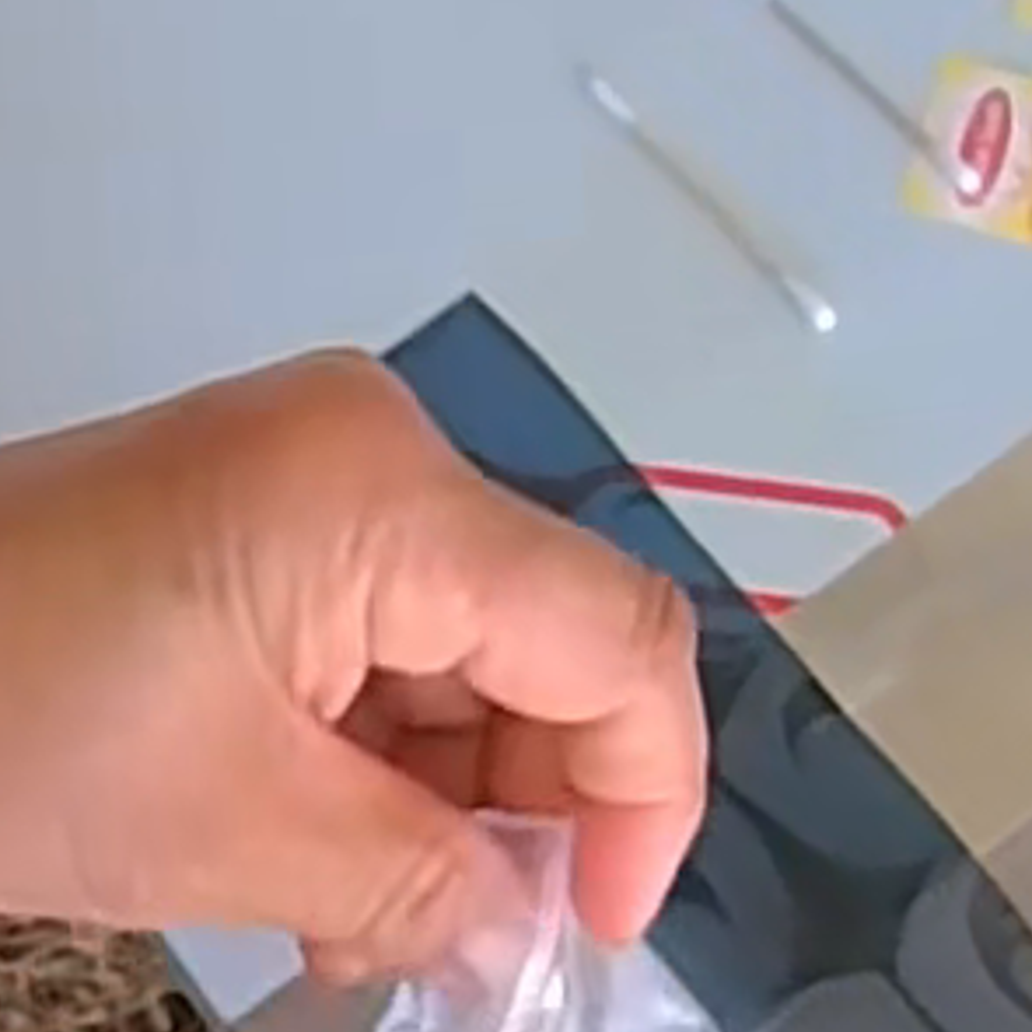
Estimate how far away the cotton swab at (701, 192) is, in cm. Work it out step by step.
Opposite edges: (582, 71), (832, 331)
Physical size ≈ 7.4 cm
Apparent size = √((832 − 582)² + (331 − 71)²) = 361 px
Focal length ≈ 2280 px
Depth = focal length × physical size ÷ apparent size = 2280 × 7.4 ÷ 361 = 46.7 cm
